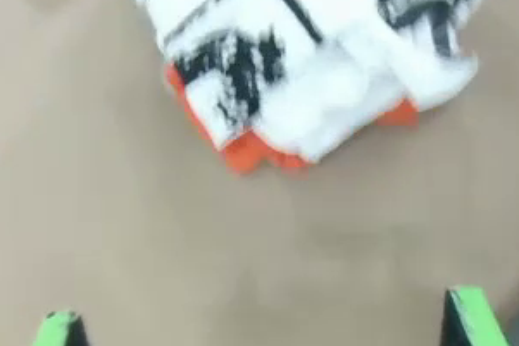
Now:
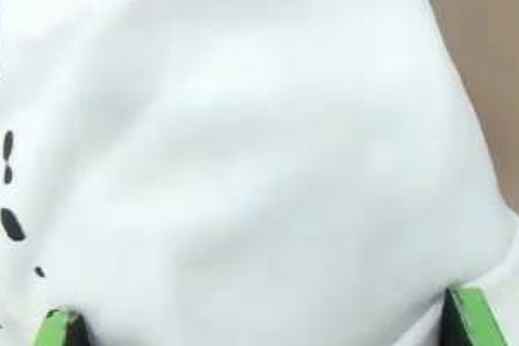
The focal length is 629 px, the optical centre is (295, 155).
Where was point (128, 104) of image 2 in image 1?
out of view
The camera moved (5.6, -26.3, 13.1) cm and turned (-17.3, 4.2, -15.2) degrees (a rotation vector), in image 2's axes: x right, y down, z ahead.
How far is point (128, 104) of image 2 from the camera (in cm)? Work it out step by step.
Match in image 1: out of view, so can't triangulate
Estimated depth ≈ 11.7 cm
